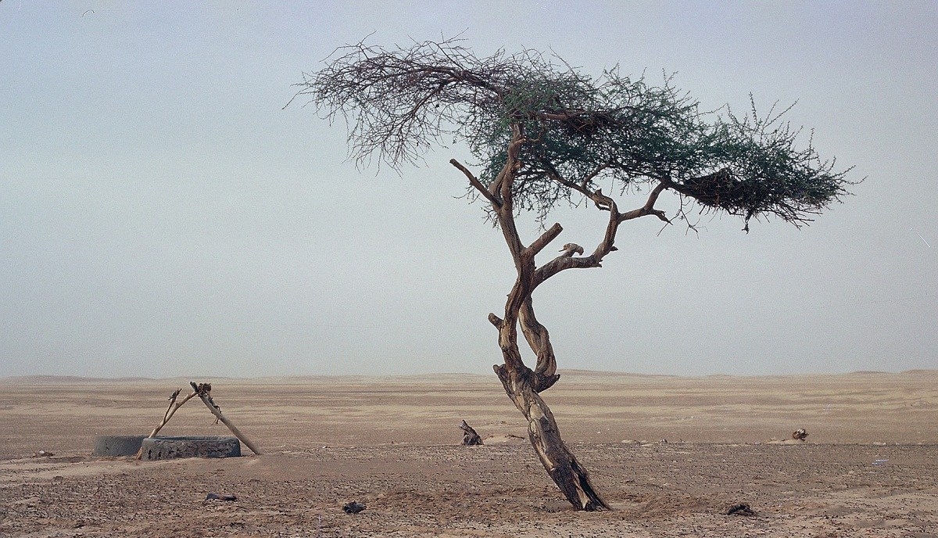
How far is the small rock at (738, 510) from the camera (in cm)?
1007.0
